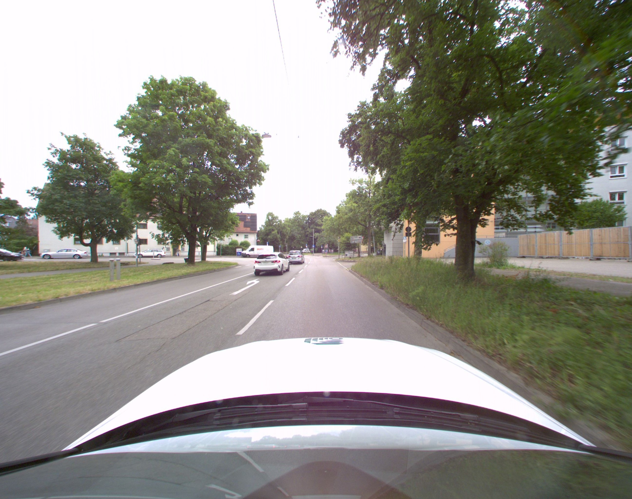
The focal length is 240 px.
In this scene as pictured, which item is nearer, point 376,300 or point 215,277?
point 376,300

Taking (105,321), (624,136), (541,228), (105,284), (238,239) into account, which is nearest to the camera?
(624,136)

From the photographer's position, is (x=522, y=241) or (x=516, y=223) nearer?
(x=516, y=223)

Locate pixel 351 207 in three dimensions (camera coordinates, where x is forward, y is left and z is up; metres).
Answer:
(26.63, -3.55, 4.49)

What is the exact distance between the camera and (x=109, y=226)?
24.0 meters

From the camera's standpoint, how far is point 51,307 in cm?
720

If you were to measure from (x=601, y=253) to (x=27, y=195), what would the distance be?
44277 millimetres

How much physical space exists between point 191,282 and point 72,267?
16.1 meters

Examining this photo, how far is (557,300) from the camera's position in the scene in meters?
4.84

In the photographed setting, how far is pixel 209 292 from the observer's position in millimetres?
9326

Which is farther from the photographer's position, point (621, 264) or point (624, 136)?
point (621, 264)

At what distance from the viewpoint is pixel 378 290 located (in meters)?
8.40

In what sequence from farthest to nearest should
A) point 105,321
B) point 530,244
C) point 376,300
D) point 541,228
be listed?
point 541,228 > point 530,244 > point 376,300 > point 105,321

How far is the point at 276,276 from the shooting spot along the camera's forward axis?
14716 mm

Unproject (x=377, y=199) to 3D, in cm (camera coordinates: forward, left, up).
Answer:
(1573, -379, 318)

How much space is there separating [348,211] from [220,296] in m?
23.7

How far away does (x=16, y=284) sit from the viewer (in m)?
11.0

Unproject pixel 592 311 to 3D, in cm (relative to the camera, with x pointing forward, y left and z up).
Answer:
(372, -428, -99)

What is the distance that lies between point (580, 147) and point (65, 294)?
42.7 feet

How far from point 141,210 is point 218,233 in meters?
12.1

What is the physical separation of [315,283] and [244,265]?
18645mm

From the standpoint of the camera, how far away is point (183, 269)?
1785cm

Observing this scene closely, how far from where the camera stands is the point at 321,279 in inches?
496
